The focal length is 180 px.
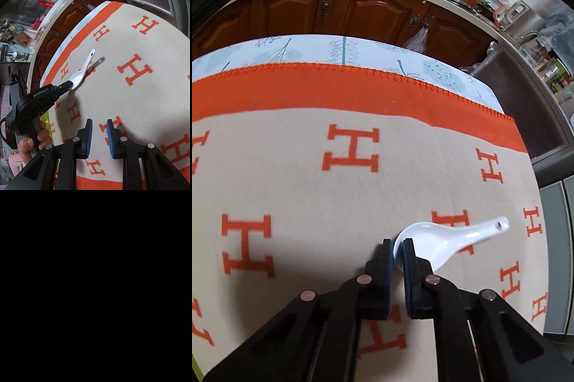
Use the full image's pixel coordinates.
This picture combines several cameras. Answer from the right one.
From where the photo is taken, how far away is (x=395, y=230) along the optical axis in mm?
139

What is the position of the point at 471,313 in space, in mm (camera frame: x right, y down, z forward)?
(38, 54, 59)

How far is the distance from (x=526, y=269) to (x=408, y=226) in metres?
0.201

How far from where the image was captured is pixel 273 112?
13.5 centimetres

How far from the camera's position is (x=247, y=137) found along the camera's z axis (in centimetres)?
12.1

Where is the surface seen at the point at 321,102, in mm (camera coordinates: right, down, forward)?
(-60, -85, 153)

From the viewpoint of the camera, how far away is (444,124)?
0.647 feet

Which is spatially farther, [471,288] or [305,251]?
[471,288]

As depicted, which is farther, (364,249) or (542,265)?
(542,265)

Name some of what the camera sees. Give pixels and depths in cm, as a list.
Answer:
- counter [342, 49]: 20.1 cm
- white spoon [441, 238]: 14.1 cm
- blanket [306, 187]: 12.7 cm

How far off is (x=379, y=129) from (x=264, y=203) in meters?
0.118

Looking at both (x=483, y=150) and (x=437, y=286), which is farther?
(x=483, y=150)

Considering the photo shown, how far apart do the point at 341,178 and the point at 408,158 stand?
6.4 cm

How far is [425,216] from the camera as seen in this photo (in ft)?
0.497

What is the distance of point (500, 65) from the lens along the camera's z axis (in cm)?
54.0

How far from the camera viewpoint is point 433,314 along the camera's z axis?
0.204 ft

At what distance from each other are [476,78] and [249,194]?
3.229 ft

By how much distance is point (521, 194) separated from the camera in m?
0.216
